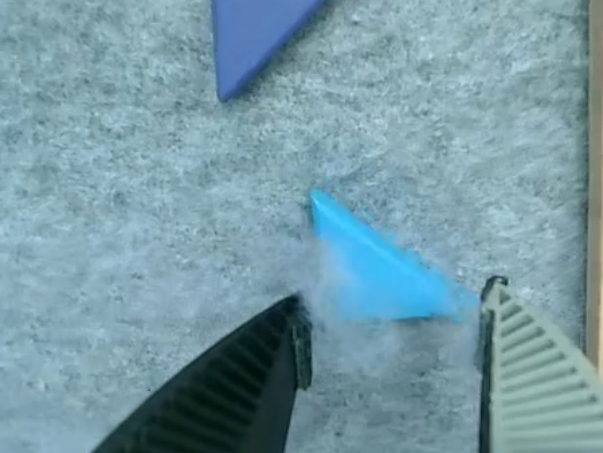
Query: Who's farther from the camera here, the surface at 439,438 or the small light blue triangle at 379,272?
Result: the surface at 439,438
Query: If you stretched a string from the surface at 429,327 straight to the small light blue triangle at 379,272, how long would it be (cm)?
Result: about 2.3 cm
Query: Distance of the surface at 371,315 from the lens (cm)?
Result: about 15.2 cm
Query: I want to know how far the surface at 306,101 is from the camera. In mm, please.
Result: about 136 mm
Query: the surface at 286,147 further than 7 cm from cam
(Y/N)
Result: Y
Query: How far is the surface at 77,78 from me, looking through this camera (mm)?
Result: about 139 mm
